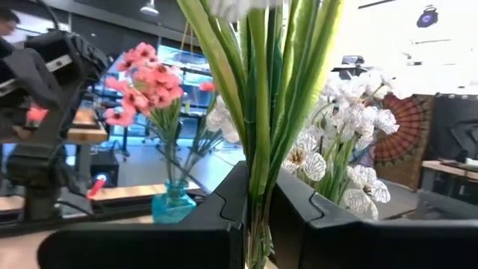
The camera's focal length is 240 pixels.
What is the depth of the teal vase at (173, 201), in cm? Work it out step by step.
Real span: about 8.1 cm
Endpoints: (151, 201), (194, 201)
Span in the image = 194 - 151 = 43 px
Depth = focal length * real span / span in the image = 240 * 8.1 / 43 = 45.2 cm
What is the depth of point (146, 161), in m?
3.763
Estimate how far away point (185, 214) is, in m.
0.449
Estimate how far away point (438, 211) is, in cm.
240.9
